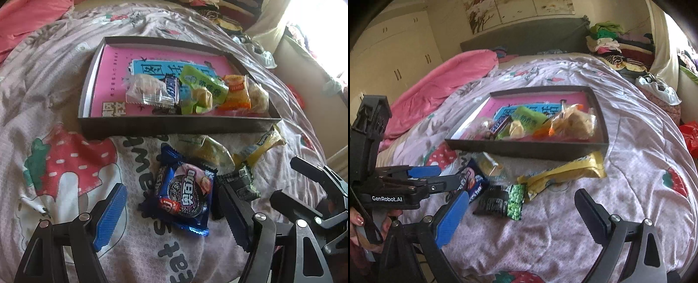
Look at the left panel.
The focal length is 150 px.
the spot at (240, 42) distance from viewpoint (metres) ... 1.174
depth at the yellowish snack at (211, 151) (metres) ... 0.150
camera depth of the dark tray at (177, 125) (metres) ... 0.169
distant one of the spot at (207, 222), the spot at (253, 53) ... spot at (253, 53)
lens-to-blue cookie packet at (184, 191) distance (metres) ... 0.136
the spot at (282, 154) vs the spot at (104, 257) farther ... spot at (282, 154)
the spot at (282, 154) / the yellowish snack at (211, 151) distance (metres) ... 0.161
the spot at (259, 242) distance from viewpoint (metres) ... 0.050
